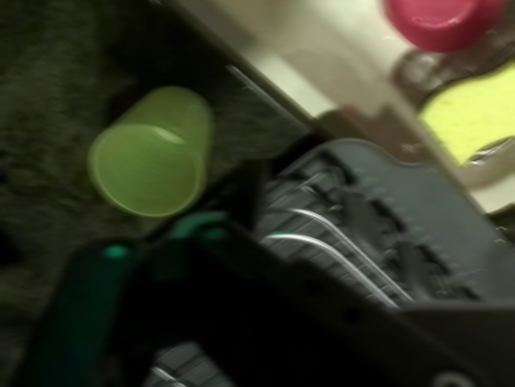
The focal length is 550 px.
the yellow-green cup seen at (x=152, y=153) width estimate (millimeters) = 96
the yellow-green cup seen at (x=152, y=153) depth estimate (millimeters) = 380
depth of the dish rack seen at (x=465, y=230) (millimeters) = 461
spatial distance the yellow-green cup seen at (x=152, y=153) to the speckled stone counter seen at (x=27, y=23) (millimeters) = 147
